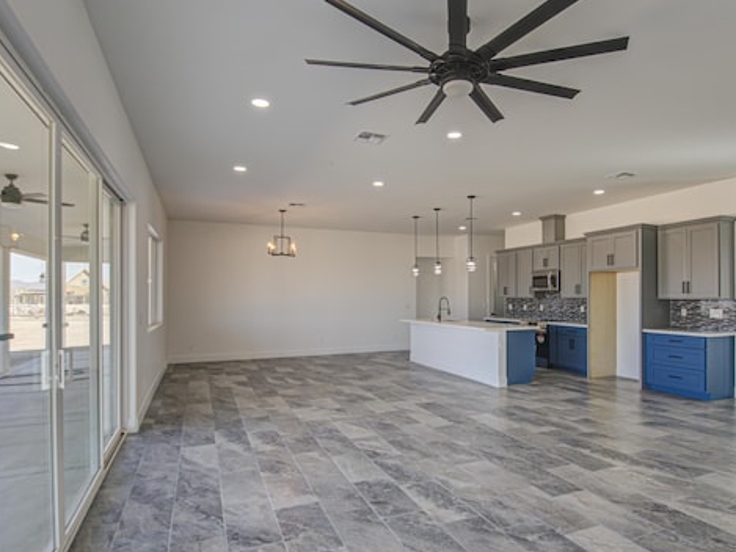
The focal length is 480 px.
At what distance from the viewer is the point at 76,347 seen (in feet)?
10.4

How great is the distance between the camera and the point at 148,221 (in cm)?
586

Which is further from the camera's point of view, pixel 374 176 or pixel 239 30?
pixel 374 176

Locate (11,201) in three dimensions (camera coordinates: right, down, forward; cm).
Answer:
(-147, -31, 208)

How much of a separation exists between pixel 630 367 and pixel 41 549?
25.8 ft

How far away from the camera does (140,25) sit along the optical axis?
2.75 metres

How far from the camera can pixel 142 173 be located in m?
5.26

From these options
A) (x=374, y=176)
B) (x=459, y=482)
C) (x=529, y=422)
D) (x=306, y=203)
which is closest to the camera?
(x=459, y=482)

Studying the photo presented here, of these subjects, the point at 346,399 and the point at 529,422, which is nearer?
the point at 529,422

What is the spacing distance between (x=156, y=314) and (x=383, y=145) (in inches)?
193

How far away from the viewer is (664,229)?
6.76m

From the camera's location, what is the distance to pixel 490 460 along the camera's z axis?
13.0 feet

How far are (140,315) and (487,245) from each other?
350 inches

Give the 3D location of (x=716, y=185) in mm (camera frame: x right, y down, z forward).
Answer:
(4671, -1209, 6236)

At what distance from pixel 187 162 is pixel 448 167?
2992 mm

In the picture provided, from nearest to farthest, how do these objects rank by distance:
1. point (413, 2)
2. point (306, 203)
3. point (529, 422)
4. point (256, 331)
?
point (413, 2) → point (529, 422) → point (306, 203) → point (256, 331)

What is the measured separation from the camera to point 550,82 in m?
3.30

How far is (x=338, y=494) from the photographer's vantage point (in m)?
3.36

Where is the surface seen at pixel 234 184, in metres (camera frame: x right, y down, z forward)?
(-1.78, -1.24, 6.60)

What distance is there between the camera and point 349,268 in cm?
1099

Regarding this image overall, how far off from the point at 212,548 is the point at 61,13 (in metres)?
2.74

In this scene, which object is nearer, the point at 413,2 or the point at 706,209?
the point at 413,2

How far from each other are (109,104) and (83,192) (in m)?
0.63
